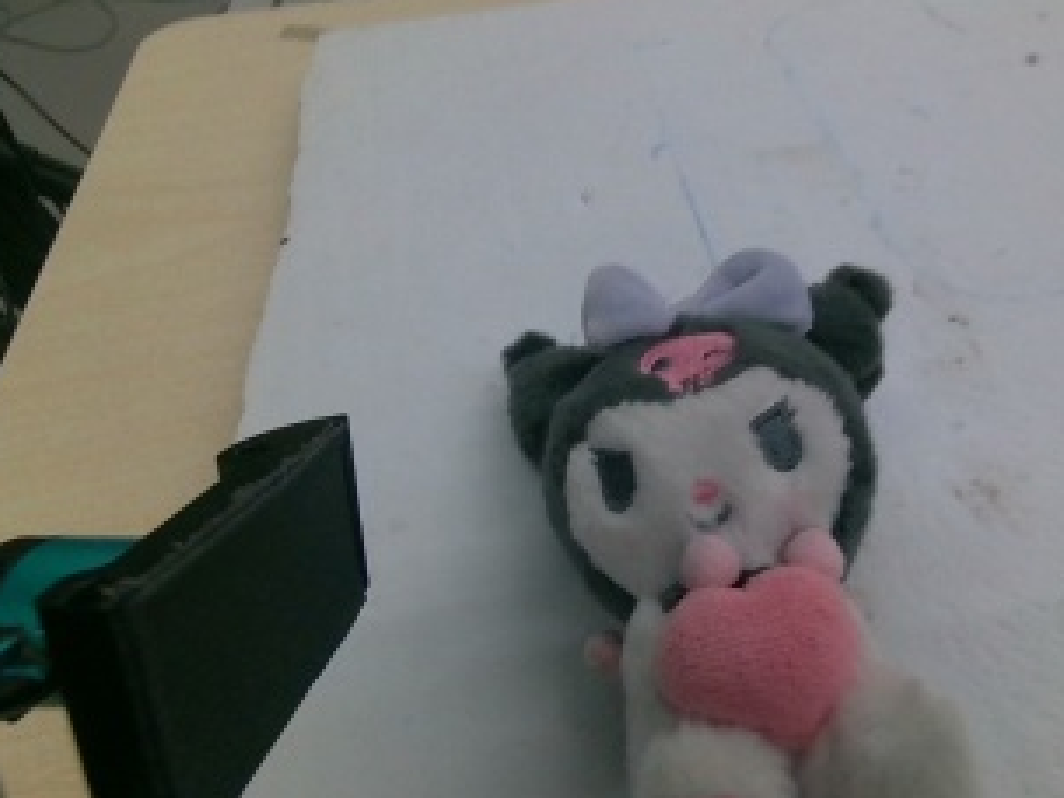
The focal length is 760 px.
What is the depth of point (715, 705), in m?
0.10
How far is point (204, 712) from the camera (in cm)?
6.1
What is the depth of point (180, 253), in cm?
26.3
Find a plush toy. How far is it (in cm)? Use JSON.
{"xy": [691, 428], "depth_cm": 12.8}
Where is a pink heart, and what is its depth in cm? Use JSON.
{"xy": [757, 656], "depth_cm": 10.4}
